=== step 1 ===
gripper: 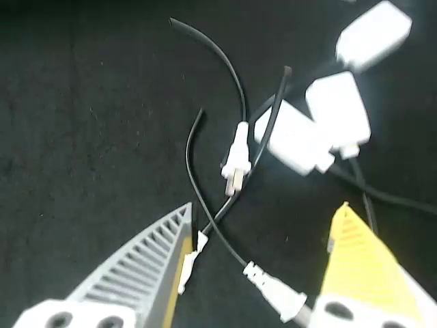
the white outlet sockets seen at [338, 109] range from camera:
21.6 centimetres
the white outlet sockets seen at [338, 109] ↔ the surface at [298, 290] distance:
12.4 centimetres
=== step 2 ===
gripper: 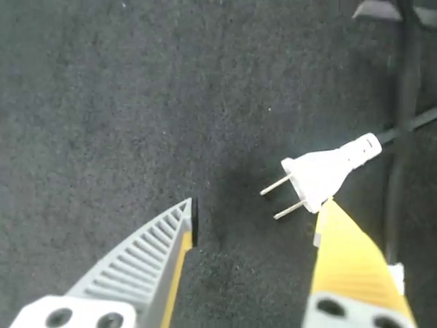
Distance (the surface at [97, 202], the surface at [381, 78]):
13.5 centimetres
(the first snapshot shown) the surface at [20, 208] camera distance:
22.7 centimetres
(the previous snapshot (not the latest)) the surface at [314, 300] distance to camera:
19.8 centimetres
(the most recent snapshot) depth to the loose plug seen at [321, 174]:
12.8 centimetres
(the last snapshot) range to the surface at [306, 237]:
14.1 centimetres
